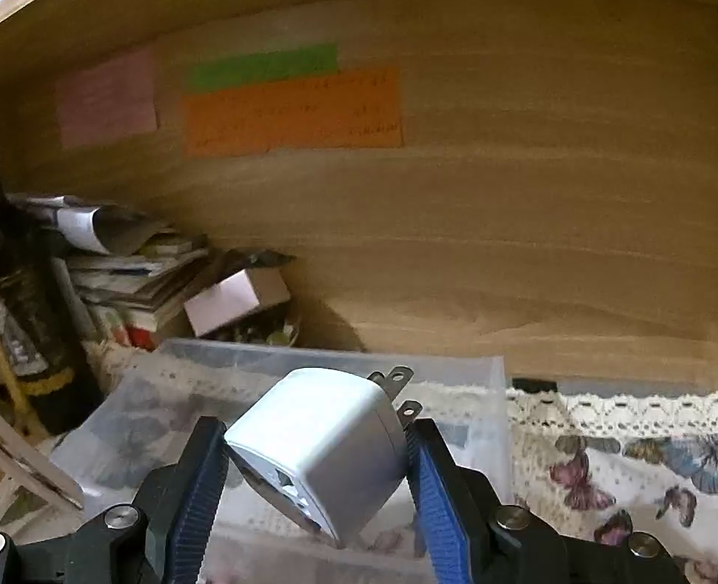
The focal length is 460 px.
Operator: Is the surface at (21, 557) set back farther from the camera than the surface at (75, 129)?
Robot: no
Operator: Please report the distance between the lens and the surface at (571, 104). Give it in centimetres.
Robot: Roughly 30.8 cm.
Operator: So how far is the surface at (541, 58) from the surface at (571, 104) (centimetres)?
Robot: It comes to 4.2 cm.
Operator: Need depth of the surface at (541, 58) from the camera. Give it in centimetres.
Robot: The depth is 29.9 cm.
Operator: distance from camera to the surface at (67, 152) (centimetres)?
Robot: Around 43.5 cm.
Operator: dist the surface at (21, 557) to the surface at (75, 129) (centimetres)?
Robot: Estimated: 50.1 cm.
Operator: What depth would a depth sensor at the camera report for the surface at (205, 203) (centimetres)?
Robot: Around 42.4 cm.
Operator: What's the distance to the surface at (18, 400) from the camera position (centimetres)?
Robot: Estimated at 36.9 cm.
